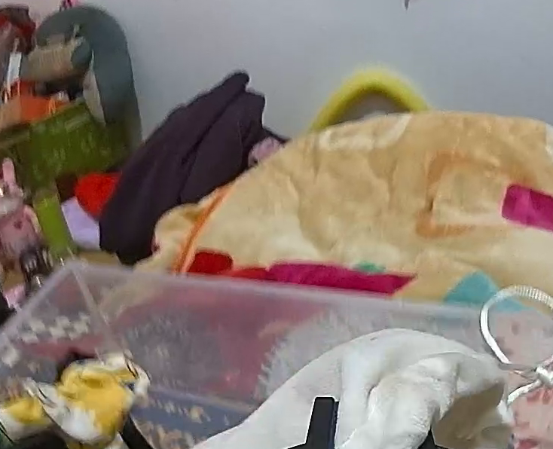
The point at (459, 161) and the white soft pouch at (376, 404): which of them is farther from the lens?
The point at (459, 161).
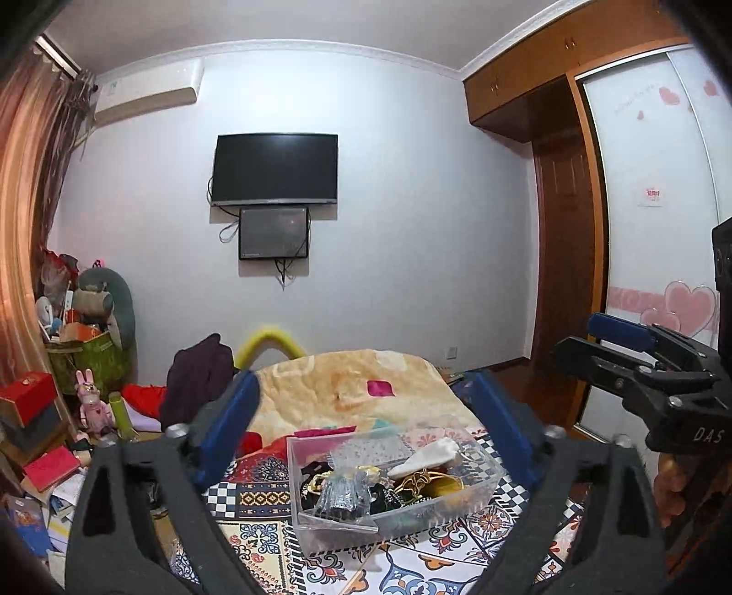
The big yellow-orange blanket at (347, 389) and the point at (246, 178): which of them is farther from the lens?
The point at (246, 178).
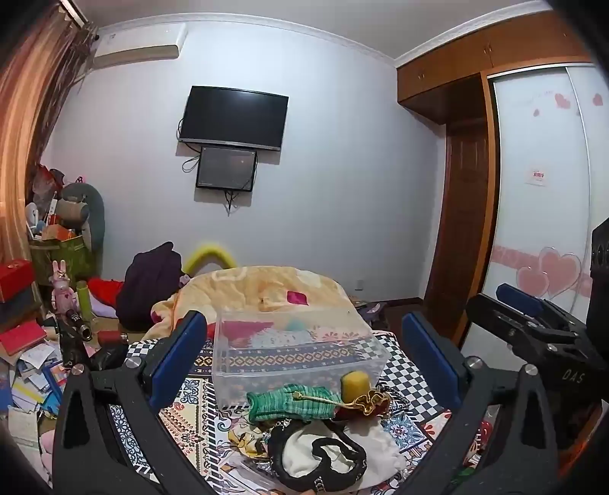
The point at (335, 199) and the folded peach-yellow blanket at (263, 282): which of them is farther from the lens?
The point at (335, 199).
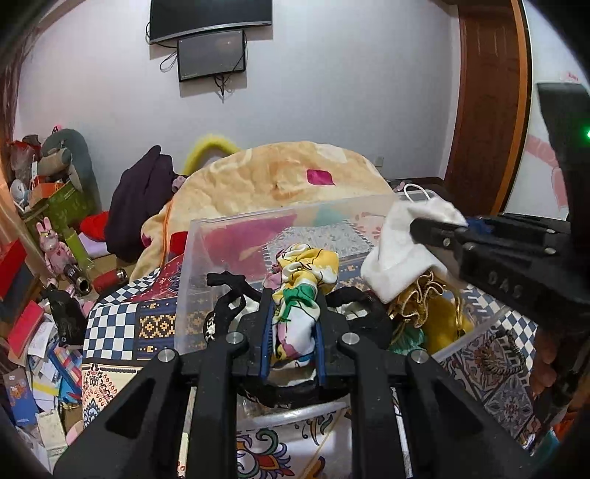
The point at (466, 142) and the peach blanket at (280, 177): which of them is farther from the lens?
The point at (466, 142).
